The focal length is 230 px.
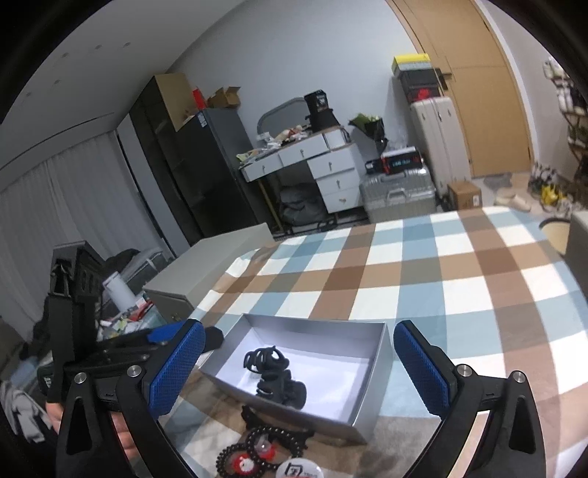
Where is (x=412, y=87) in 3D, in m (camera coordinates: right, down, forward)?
(0.755, -1.131, 1.072)

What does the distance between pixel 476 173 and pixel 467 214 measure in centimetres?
177.7

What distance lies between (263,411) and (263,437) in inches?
1.65

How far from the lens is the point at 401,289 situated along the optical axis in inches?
11.55

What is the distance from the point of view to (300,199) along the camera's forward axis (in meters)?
2.002

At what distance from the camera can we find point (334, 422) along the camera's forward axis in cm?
11.9

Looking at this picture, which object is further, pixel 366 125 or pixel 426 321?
pixel 366 125

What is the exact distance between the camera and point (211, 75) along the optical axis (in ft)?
5.932

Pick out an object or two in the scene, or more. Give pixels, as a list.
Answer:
- grey box [371, 371]

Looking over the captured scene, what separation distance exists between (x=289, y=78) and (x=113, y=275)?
2101mm

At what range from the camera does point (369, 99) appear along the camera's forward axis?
1523mm

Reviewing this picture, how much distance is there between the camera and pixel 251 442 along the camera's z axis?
0.148 meters

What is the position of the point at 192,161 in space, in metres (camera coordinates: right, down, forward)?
(-1.097, -0.949, 1.975)

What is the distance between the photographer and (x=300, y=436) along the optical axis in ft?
0.523

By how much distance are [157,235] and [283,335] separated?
343.4 centimetres

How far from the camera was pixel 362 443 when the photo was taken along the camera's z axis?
0.456ft

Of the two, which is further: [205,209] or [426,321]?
[205,209]

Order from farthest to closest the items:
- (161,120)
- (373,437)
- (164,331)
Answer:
(161,120)
(164,331)
(373,437)
